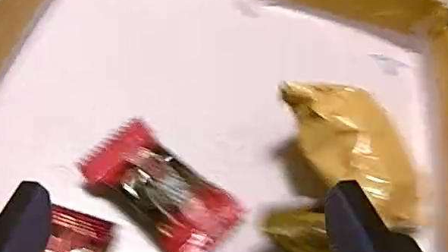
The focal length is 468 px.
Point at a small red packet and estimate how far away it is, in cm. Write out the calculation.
Location: (161, 196)
Opposite edges: (103, 141), (218, 245)
Apparent size = sqrt((218 - 103)^2 + (245 - 141)^2) = 155 px
Real size ≈ 6.3 cm
Depth = focal length * real size / apparent size = 468 * 6.3 / 155 = 19.0 cm
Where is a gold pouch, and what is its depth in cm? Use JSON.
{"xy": [351, 147], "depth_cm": 18.7}
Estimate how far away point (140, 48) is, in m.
0.24
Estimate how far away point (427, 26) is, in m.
0.26
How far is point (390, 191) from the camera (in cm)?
18.3
